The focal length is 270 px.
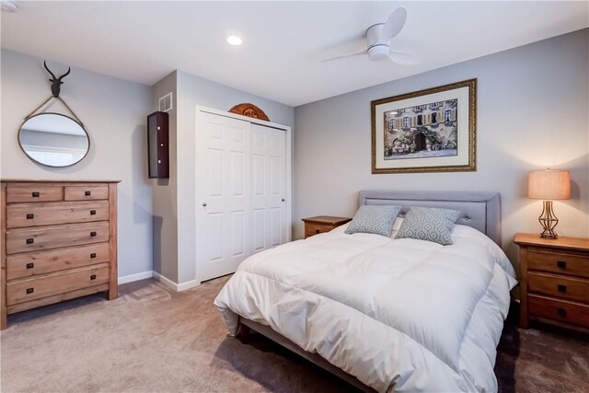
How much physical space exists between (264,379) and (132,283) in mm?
2418

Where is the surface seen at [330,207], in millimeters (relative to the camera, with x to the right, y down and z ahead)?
(552, 168, 4145)

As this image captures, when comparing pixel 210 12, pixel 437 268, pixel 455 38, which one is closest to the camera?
pixel 437 268

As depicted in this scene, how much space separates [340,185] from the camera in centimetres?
402

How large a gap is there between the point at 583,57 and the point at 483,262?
206 cm

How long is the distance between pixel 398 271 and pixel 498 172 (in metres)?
1.92

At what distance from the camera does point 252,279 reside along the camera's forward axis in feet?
6.14

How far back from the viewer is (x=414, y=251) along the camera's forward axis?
6.83ft

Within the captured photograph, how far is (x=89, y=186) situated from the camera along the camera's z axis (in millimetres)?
2664

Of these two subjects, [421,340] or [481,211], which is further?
[481,211]

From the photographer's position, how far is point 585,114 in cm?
235

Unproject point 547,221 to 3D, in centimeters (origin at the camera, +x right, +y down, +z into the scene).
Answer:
(224, 22, 242)

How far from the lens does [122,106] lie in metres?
3.33

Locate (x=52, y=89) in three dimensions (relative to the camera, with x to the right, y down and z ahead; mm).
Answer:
(-2491, -1101, 2814)

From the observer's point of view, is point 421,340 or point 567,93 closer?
point 421,340

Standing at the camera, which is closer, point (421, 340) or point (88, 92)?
point (421, 340)

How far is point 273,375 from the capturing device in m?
1.71

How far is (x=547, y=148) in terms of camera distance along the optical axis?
2.51 m

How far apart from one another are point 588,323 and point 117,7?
4.18 meters

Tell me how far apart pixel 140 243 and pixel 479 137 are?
413 cm

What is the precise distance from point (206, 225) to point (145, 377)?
1.86 metres

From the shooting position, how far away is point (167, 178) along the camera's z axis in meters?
3.21

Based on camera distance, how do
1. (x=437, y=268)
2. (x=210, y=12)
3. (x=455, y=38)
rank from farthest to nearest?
(x=455, y=38) → (x=210, y=12) → (x=437, y=268)
